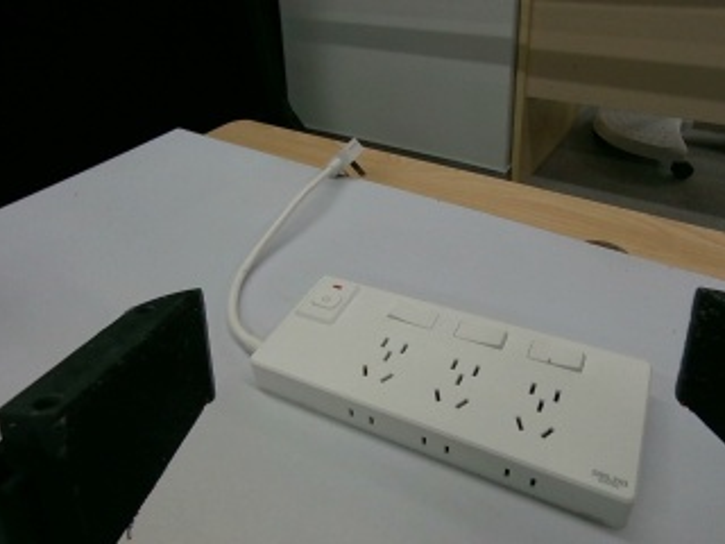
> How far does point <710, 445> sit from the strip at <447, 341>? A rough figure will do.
0.15 m
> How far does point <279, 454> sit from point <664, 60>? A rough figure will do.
1.38 m
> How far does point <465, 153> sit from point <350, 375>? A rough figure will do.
1.47 m
